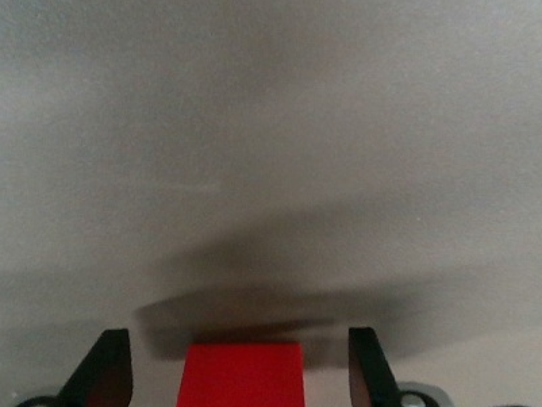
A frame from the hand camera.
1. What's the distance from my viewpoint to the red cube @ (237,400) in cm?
14.6
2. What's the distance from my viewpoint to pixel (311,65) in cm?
12.6
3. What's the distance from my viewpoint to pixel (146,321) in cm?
16.1
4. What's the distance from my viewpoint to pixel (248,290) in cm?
15.6
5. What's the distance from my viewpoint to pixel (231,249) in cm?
14.9
